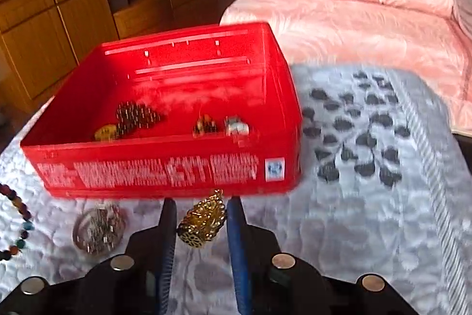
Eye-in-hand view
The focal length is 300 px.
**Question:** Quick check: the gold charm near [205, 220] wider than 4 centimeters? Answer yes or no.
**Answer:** No.

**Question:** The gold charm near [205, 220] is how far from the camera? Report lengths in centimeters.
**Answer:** 12.5

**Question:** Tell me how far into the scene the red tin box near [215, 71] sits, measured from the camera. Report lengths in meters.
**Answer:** 0.421

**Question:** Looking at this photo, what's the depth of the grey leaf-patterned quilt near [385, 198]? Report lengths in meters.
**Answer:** 0.211

